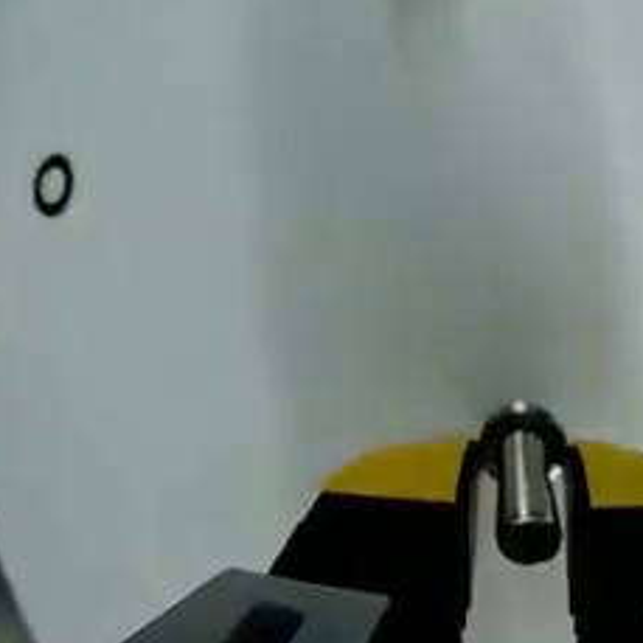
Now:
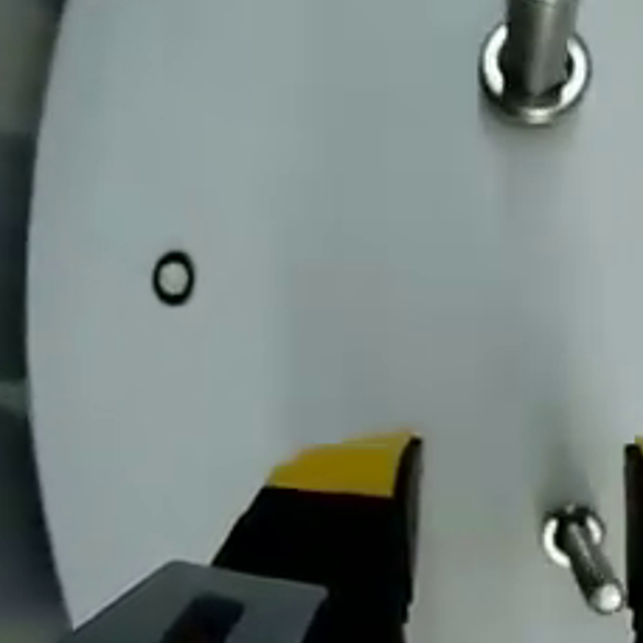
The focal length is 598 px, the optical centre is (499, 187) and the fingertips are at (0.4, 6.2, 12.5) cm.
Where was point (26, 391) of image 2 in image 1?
out of view
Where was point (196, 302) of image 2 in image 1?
[76, 206]
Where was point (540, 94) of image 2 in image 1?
out of view
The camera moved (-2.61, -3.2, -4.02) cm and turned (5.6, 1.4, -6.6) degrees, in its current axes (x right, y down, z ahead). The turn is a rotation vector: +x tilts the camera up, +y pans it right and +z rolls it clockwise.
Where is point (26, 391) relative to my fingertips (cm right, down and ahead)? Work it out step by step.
Same point in image 1: out of view, so can't triangulate
Depth by eye ≈ 17.4 cm
Right of the camera ≈ -19.1 cm
Down from the camera ≈ 8.2 cm
From the fingertips = (right, down, depth) − fingertips = (-19.1, 8.2, 17.4) − (0.4, 6.2, 12.5) = (-19.5, 2.0, 4.9) cm
If I closed now, would that point be between the fingertips? no
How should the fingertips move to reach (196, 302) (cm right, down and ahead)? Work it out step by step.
Same point in image 1: (76, 206)
Lens distortion: too large to triangulate
Depth by eye ≈ 18.1 cm
Right of the camera ≈ -10.2 cm
Down from the camera ≈ 3.9 cm
From the fingertips = (right, down, depth) − fingertips = (-10.2, 3.9, 18.1) − (0.4, 6.2, 12.5) = (-10.6, -2.3, 5.6) cm
If I closed now, would that point be between the fingertips? no
